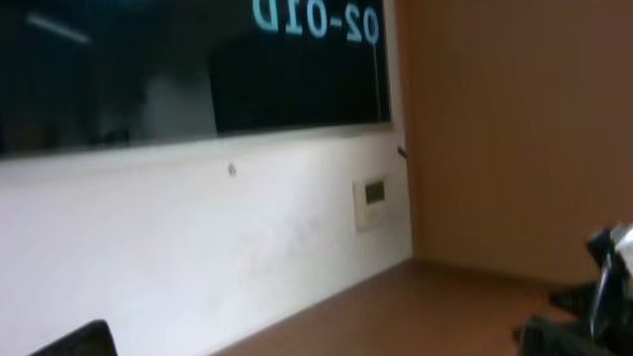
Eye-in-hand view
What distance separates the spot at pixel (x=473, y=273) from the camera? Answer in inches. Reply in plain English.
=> About 39.9 inches.
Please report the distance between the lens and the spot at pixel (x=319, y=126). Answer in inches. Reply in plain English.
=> Estimated at 37.0 inches.
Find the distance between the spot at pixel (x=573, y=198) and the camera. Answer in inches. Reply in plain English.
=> That's 35.3 inches.
